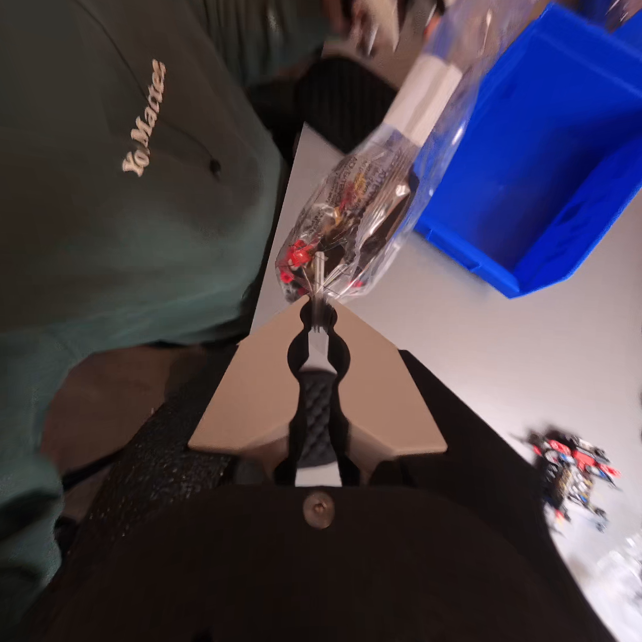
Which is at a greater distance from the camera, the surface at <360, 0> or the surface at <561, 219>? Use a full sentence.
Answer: Of the surface at <360, 0> and the surface at <561, 219>, the camera is farther from the surface at <561, 219>.
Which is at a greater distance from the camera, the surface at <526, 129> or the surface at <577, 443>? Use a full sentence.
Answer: Of the surface at <526, 129> and the surface at <577, 443>, the camera is farther from the surface at <526, 129>.
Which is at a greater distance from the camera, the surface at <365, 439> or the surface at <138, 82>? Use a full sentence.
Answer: Of the surface at <365, 439> and the surface at <138, 82>, the camera is farther from the surface at <138, 82>.
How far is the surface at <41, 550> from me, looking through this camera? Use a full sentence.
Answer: Seen from the camera, the surface at <41, 550> lies at a depth of 205 mm.
